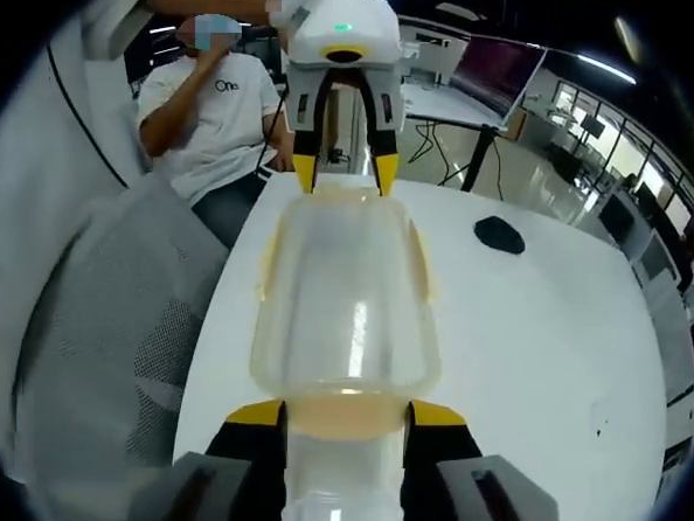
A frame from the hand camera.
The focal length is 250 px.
How far is the point at <337, 409> from where the picture was taken (millimetres)?
approximately 108 mm
Would you say the point at <358, 412> or the point at <476, 173> is farther from the camera?
the point at <476, 173>
Which is farther away in this picture, the point at <251, 136> or the point at <519, 155>?
the point at <519, 155>
